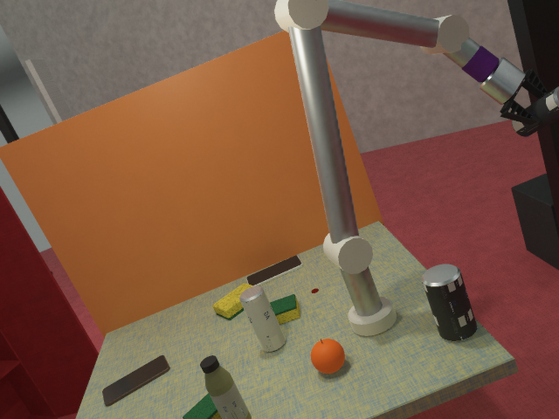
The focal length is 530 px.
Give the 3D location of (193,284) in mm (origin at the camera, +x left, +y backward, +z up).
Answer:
(240, -1486, -208)

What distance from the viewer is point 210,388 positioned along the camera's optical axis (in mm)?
891

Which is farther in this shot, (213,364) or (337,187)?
(337,187)

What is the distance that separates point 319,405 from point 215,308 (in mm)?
491

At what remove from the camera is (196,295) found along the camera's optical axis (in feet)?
4.910

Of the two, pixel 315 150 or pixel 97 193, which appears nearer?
pixel 315 150

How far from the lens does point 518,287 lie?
1.997 meters

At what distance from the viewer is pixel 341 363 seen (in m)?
0.949

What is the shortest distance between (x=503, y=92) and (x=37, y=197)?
44.24 inches

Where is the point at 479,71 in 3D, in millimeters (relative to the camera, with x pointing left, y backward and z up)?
(-392, -1046, 272)

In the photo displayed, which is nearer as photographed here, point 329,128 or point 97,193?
point 329,128

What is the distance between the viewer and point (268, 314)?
3.531 ft

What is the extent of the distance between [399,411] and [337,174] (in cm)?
40.3

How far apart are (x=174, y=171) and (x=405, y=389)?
813 millimetres

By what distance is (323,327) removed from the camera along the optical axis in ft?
3.650

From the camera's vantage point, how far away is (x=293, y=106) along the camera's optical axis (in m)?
1.379

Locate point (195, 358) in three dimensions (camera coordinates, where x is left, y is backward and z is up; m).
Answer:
(0.189, -1.194, -0.334)

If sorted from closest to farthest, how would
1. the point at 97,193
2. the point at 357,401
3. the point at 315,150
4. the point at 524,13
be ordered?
the point at 357,401 < the point at 315,150 < the point at 97,193 < the point at 524,13

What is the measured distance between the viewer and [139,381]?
1.178m

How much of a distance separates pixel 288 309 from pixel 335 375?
24.6 cm

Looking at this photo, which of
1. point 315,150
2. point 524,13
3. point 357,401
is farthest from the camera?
point 524,13

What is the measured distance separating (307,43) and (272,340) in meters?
0.585

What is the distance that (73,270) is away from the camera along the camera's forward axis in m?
1.431
